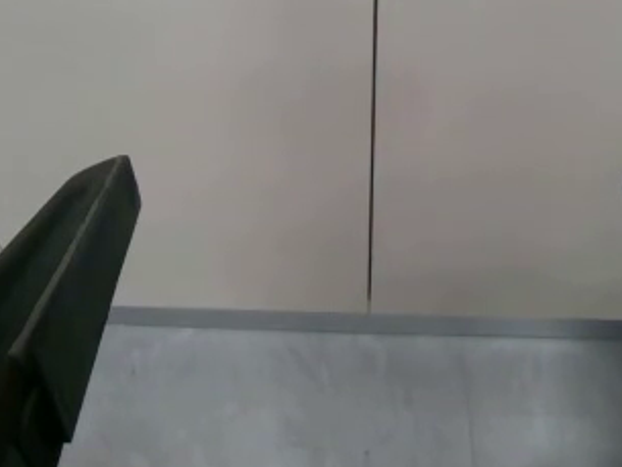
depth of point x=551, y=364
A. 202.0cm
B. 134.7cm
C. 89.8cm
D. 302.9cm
C.
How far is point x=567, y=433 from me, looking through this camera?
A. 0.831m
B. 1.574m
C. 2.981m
A.
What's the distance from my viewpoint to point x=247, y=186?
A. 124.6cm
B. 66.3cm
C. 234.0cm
B.
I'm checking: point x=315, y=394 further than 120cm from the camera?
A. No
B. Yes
A.
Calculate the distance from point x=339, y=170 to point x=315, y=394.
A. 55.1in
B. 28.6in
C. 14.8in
C.
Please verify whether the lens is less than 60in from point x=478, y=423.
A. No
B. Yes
B.
